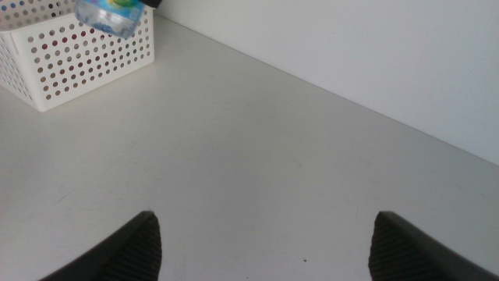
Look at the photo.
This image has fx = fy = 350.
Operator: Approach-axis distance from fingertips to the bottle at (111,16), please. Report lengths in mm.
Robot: 287 mm.
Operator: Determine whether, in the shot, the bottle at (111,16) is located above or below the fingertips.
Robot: Above.
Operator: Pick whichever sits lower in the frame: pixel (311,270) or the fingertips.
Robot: Pixel (311,270).
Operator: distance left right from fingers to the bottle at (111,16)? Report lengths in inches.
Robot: Left by 5.9 in.
